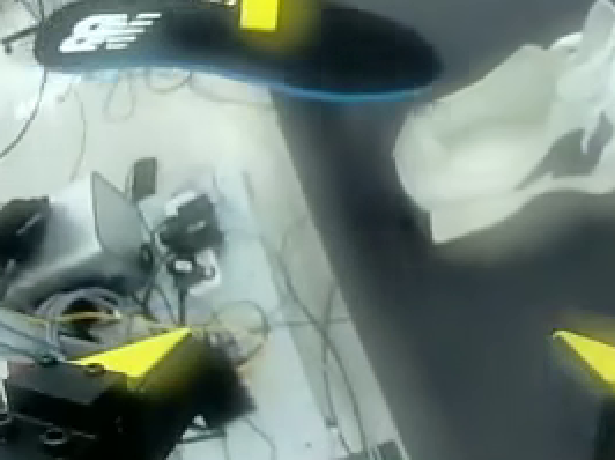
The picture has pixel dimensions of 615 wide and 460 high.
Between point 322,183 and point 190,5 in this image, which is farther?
point 322,183

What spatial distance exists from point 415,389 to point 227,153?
115.4cm

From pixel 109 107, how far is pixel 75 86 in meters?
0.28

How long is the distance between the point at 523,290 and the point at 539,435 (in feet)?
0.40

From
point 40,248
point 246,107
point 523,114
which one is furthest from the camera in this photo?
point 246,107

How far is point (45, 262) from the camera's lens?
3.479 feet

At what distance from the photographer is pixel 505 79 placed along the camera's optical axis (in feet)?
1.06

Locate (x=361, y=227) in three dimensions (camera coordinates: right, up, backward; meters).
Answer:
(0.047, 0.002, -0.424)

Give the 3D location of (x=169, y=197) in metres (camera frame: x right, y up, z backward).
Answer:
(-0.371, 0.079, -1.278)

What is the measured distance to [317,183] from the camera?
452 mm

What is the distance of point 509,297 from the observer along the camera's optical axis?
36.6 cm

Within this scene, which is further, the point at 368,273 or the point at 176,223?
the point at 176,223

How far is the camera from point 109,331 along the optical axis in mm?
1108

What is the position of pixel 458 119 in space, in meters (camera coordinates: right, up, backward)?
(0.110, 0.080, -0.336)

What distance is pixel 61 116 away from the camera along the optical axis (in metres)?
1.73

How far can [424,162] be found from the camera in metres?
0.33

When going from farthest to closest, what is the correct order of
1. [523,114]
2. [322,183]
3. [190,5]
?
[322,183] > [523,114] > [190,5]

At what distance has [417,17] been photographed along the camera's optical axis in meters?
0.49

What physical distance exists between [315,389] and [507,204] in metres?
0.81

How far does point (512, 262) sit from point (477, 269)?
30 millimetres

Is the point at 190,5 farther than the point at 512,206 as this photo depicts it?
No

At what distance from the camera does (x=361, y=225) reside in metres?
0.42

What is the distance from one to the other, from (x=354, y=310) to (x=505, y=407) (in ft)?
0.48
